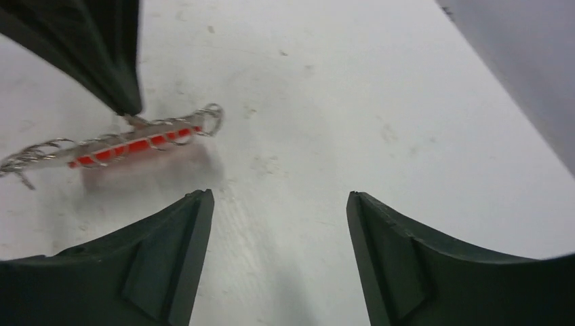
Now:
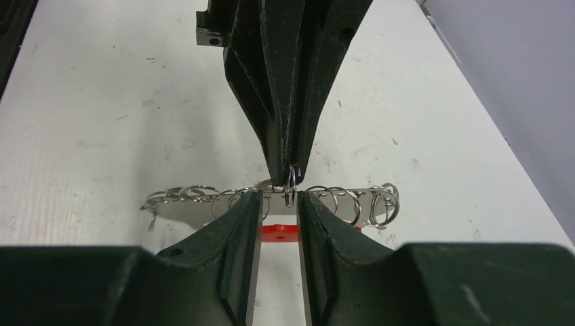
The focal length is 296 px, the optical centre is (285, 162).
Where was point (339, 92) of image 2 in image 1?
[210, 16]
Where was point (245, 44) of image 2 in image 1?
out of view
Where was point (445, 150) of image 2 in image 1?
[352, 44]
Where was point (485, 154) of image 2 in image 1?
[409, 34]
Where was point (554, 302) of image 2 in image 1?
on the gripper
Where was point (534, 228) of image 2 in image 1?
[468, 104]
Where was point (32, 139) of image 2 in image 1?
out of view
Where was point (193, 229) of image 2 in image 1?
[40, 208]
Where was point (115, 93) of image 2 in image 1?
out of view
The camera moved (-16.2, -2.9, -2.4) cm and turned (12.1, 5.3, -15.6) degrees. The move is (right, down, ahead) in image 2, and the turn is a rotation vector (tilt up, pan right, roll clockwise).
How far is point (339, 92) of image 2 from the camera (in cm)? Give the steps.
In image 1: (210, 16)
Lens distortion: small
Corrected for the turn = (210, 16) rotated by (-12.1, -5.3, 15.6) degrees = (220, 68)
Parallax in x = 220 - 339 = -119 px
Pixels from centre = 220 - 285 = -65 px
Depth = (focal length * move right - pixels from centre * move ahead) / parallax = (296 * (-16.2) - (-65) * (-2.4)) / (-119) = (-4795.2 - 156) / (-119) = -4951.2 / (-119) = 41.6 cm
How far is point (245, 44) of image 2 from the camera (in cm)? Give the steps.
In image 1: out of view, so can't triangulate
Depth by eye ~ 15.5 cm
